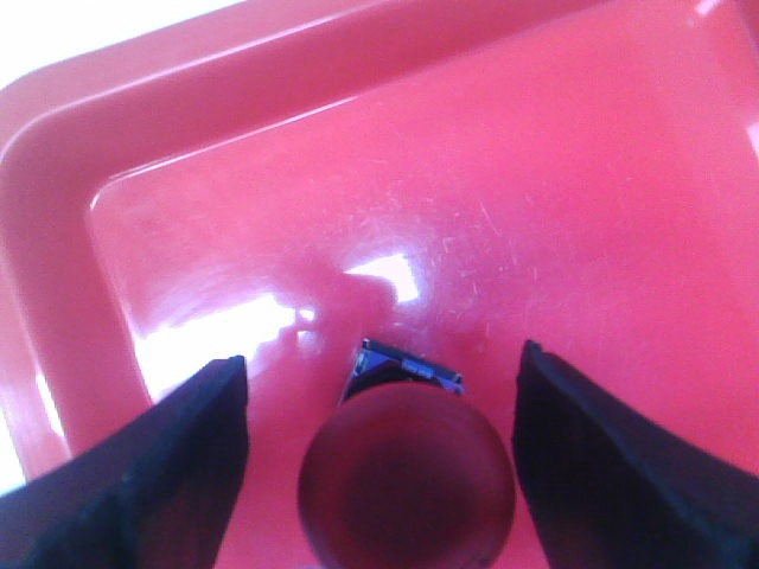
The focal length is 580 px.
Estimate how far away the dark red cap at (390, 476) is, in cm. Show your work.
Real size ≈ 3.8 cm
Endpoints: (300, 476), (512, 476)
Apparent size = 512 − 300 = 212 px
Distance = focal length × real size / apparent size = 580 × 3.8 / 212 = 10.4 cm
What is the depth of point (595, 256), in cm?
18.4
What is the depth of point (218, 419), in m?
0.103
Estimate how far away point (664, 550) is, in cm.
6.9
